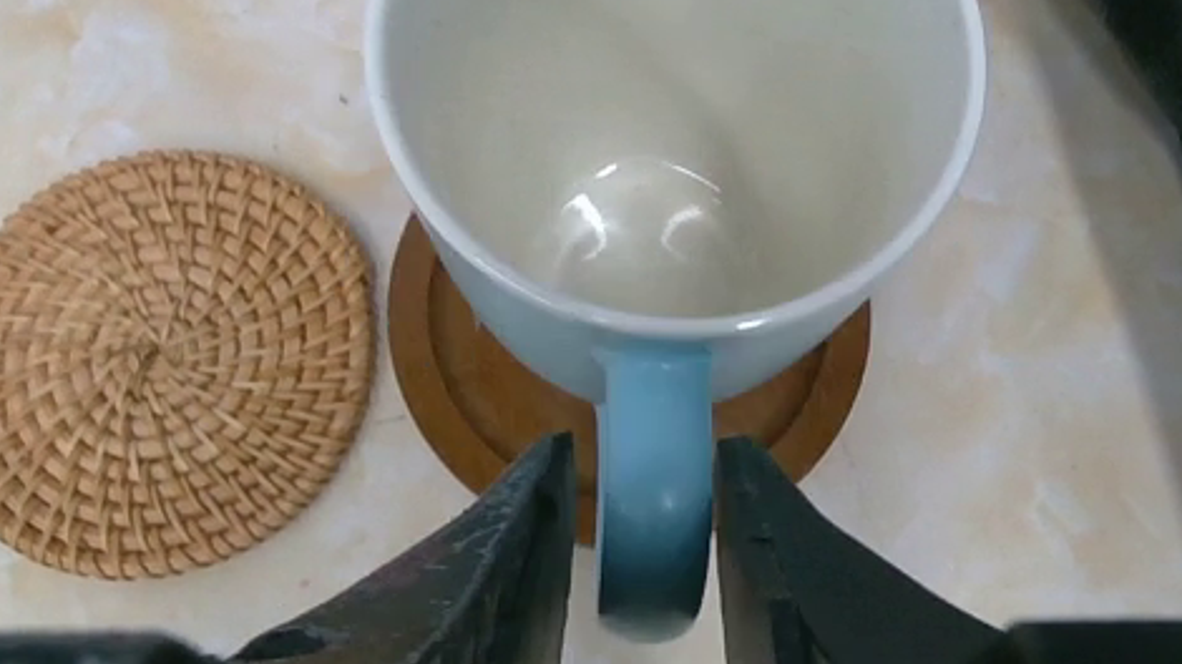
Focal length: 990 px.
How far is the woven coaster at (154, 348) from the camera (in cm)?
22.9
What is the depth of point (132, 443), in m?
0.215
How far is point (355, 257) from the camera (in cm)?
22.8
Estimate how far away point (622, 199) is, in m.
0.215
